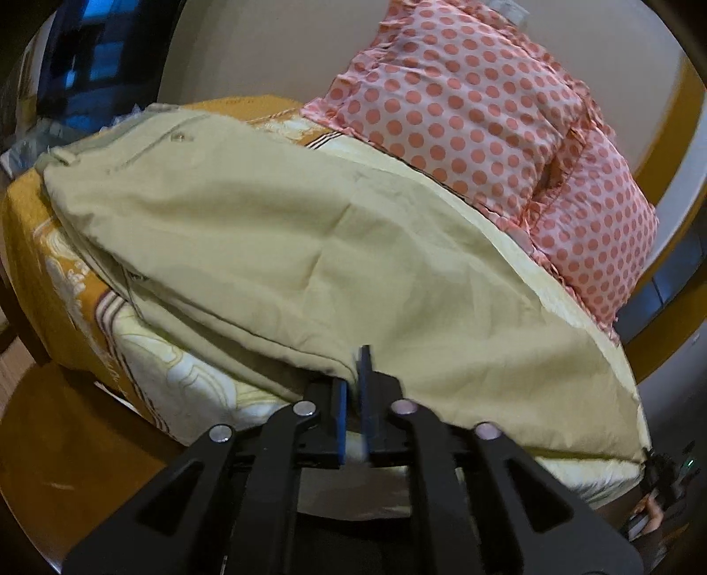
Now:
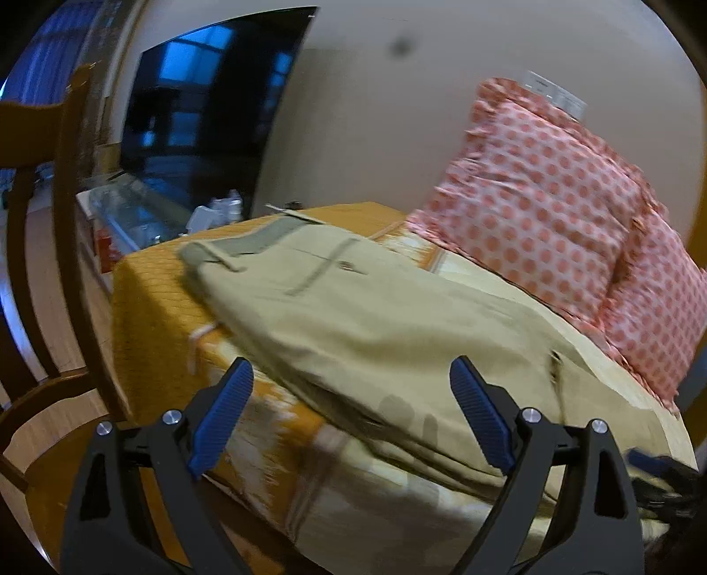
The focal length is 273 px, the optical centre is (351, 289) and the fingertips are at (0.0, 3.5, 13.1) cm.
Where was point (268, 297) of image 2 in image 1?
[87, 178]
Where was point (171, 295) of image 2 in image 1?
[27, 205]
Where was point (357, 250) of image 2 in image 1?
[202, 123]
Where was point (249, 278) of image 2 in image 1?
[82, 168]
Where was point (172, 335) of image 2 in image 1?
[27, 240]
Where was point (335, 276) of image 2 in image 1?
[162, 148]
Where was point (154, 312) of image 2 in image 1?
[20, 226]
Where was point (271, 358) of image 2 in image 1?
[74, 233]
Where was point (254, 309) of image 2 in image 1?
[63, 190]
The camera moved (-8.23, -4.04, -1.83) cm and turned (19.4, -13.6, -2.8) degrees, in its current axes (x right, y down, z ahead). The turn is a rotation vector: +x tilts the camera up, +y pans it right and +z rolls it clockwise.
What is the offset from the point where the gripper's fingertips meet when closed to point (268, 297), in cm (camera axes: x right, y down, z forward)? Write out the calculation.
Same point in image 1: (87, 178)
Lens distortion: too large to triangulate
Depth ≈ 16.9 cm
Right of the camera ≈ -5.3 cm
Down from the camera ≈ 0.5 cm
Offset = (right, down, depth) - fingertips = (-5.3, 0.5, 16.9) - (0.0, 3.5, 13.1) = (-5.3, -3.0, 3.8) cm
Between the fingers? no
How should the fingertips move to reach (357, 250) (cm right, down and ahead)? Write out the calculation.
Same point in image 1: (202, 123)
Lens distortion: too large to triangulate
Depth ≈ 26.3 cm
Right of the camera = (x - centre x) * depth / focal length = (357 - 351) * 26.3 / 273 = 0.6 cm
Down from the camera = (y - centre y) * depth / focal length = (250 - 289) * 26.3 / 273 = -3.8 cm
Offset = (right, down, depth) - fingertips = (0.6, -3.8, 26.3) - (0.0, 3.5, 13.1) = (0.6, -7.3, 13.2) cm
Between the fingers? no
